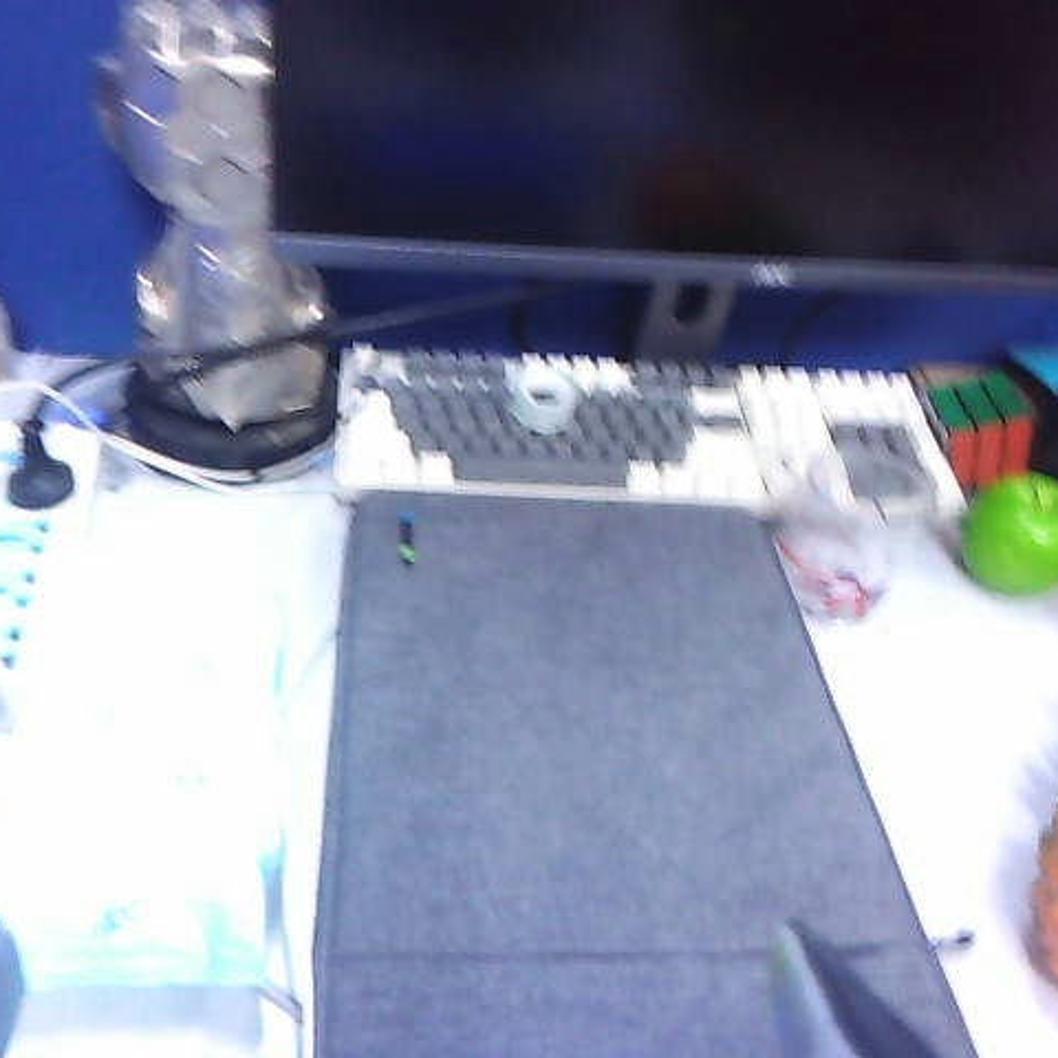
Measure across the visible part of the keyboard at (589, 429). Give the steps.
Actual size ≈ 43.3 cm
Endpoints: (340, 416), (939, 448)
Size in the image = √((939 - 340)² + (448 - 416)²) = 600 px
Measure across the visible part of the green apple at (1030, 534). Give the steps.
Actual size ≈ 7.8 cm
Endpoints: (1030, 474), (1030, 591)
Size in the image = 591 - 474 = 117 px
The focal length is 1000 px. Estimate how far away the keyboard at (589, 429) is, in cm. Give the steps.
Distance from the camera = focal length · actual size / size in the image = 1000 · 43.3 / 600 = 72.2 cm
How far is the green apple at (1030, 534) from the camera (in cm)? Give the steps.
Distance from the camera = focal length · actual size / size in the image = 1000 · 7.8 / 117 = 66.7 cm
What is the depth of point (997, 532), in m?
0.669
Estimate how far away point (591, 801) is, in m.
0.498
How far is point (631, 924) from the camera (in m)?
0.451
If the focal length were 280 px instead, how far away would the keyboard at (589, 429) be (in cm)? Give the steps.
Distance from the camera = focal length · actual size / size in the image = 280 · 43.3 / 600 = 20.2 cm
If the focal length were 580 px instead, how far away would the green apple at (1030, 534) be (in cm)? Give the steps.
Distance from the camera = focal length · actual size / size in the image = 580 · 7.8 / 117 = 38.7 cm
